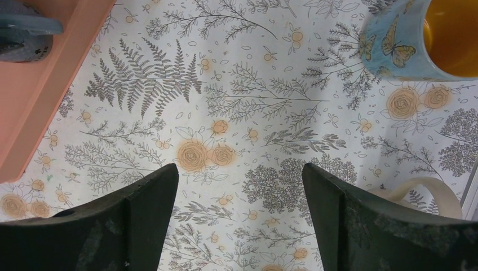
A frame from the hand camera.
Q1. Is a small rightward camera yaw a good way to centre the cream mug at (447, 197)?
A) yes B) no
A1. A

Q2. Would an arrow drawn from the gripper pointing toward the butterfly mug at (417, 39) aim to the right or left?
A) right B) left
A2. A

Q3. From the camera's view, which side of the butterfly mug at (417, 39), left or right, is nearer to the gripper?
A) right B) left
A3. B

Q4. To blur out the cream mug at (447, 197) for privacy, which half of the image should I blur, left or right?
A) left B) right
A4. B

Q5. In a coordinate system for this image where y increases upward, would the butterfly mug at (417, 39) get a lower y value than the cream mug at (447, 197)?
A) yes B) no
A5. B

